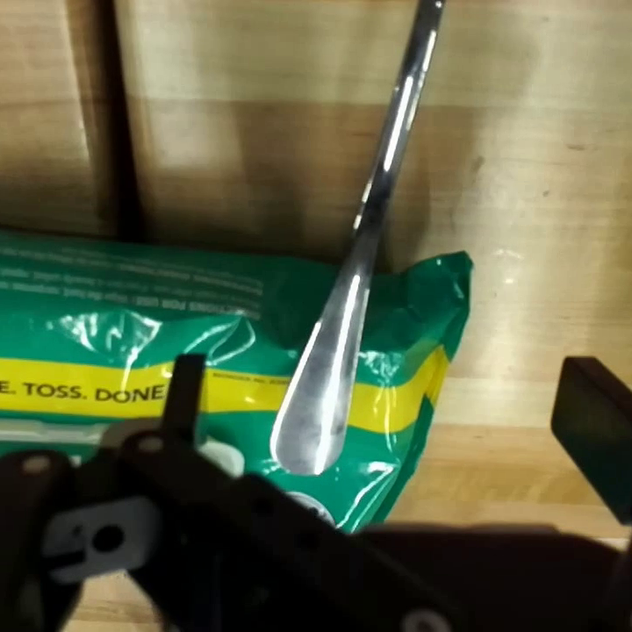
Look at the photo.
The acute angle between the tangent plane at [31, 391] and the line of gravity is 87°.
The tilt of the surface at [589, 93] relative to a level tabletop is 0°.
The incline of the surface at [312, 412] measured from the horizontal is 11°.
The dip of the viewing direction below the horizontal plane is 50°.
